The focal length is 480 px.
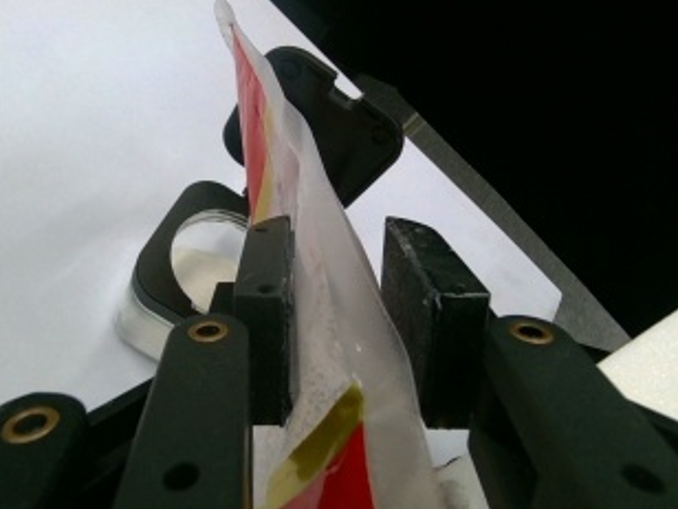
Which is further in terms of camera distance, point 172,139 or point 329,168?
point 172,139

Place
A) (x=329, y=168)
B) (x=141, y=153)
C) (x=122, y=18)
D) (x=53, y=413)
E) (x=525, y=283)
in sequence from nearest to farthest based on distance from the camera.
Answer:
1. (x=53, y=413)
2. (x=329, y=168)
3. (x=141, y=153)
4. (x=122, y=18)
5. (x=525, y=283)

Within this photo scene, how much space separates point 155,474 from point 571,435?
0.05m

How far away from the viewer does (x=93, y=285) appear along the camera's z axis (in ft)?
0.87

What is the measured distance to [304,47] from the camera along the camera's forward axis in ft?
1.48

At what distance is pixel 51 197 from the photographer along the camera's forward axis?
0.895 feet

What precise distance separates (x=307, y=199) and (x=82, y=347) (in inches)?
7.92

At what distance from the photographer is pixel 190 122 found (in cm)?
34.7

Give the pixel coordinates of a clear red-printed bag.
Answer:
(309,241)

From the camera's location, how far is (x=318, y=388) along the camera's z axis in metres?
0.08

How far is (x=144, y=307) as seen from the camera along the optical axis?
0.21 metres

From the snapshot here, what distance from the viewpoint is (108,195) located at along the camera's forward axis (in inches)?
11.50

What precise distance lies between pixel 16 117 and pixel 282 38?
0.25m

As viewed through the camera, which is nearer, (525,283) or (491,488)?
(491,488)

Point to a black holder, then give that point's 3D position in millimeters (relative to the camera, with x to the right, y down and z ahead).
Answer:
[188, 263], at (-98, 6, 302)

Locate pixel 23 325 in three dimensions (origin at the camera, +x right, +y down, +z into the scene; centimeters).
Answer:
(-16.8, 3.8, 23.8)

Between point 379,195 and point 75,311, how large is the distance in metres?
0.26

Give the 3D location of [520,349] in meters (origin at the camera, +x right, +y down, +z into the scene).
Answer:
(0.027, 0.014, 0.074)

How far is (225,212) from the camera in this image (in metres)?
0.23
